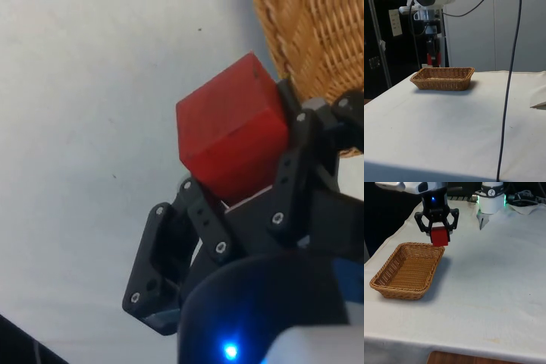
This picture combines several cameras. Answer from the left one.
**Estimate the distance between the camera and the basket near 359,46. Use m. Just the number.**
0.365

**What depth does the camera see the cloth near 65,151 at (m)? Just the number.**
0.466

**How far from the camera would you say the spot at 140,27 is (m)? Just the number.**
0.377

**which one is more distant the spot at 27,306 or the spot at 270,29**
spot at 27,306

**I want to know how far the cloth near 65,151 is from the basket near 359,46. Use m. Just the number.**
0.287

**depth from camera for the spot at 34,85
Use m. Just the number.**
0.417

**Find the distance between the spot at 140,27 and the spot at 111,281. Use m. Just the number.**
0.350

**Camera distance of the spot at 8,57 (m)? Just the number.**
0.400

